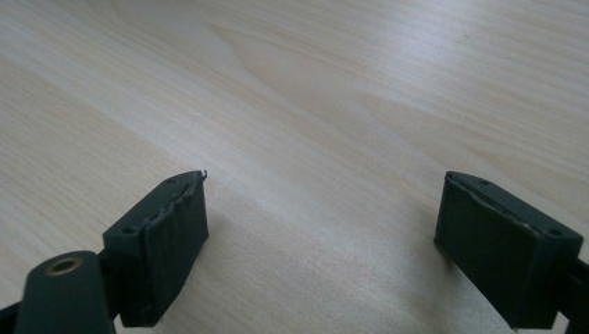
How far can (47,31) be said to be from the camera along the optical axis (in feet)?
0.523

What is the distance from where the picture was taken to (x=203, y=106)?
13.6cm

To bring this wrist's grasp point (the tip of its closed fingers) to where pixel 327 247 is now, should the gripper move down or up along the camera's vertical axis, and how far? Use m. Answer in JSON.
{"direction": "down", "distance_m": 0.022}

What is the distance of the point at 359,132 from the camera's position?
128mm

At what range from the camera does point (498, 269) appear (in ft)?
0.224

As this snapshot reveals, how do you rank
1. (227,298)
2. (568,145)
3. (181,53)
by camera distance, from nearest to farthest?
(227,298) → (568,145) → (181,53)

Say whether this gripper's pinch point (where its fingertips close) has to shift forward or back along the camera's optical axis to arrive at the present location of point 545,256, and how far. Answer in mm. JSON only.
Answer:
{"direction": "back", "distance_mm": 54}

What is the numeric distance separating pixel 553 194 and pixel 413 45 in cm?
9.1

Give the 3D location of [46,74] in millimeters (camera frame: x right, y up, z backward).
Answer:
(-120, 45, -145)

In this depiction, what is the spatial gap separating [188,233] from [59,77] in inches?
4.90

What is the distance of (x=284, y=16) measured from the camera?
164 mm

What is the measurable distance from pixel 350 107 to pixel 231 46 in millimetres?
69

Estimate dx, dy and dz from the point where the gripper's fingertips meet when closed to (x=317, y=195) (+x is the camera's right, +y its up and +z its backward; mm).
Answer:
(0, -4, -3)

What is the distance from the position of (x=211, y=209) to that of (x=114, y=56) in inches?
3.96

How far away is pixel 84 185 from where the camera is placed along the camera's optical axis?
0.117m

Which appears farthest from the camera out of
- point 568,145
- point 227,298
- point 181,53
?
point 181,53

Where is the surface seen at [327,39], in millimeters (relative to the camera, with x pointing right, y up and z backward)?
(17, 65, -155)

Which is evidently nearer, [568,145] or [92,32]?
[568,145]

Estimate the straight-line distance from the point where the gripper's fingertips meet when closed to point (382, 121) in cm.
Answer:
4.4

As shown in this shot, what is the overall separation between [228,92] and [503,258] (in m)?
0.119

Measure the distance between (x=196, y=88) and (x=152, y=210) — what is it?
88 mm

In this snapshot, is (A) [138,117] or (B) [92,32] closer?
(A) [138,117]

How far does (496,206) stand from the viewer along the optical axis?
0.069 m

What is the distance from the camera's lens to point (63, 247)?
0.348 feet

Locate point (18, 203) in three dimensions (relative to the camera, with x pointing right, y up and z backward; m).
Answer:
(-0.104, -0.014, -0.114)

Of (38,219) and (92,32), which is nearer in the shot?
(38,219)

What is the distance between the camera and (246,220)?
0.111 m
